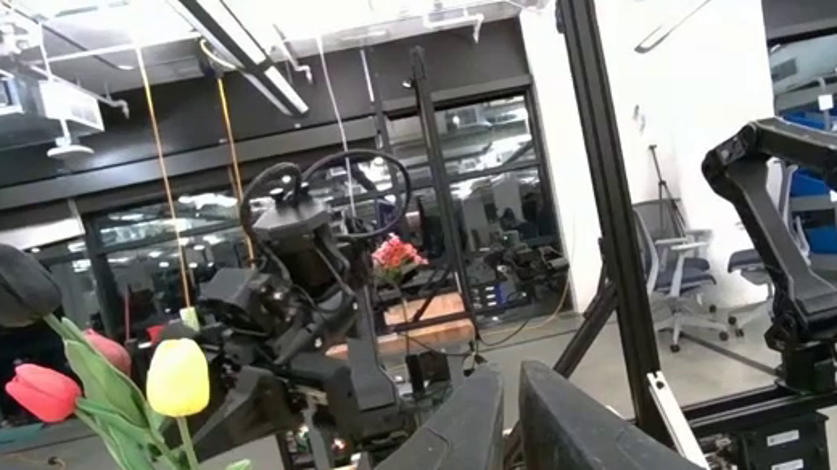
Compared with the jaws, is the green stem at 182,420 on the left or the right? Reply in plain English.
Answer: Pretty sure it's left.
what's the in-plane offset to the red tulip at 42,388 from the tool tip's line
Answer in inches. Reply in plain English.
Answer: 11.4 inches to the left and 4.7 inches down to line up with the red tulip at 42,388.
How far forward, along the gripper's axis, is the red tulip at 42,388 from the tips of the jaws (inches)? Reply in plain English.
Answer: Approx. 7.9 inches.
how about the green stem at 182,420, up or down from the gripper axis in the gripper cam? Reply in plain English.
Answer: Nudge it down.
